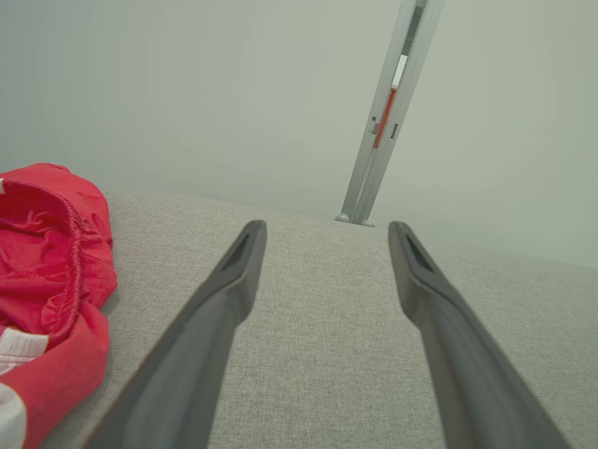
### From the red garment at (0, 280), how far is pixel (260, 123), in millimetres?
around 577 millimetres

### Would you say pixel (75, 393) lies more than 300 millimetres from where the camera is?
no

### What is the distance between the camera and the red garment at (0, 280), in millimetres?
around 206 millimetres

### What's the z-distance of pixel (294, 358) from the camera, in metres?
around 0.254 metres

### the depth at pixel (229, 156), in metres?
around 0.742 metres

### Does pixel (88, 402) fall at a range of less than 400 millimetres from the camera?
yes

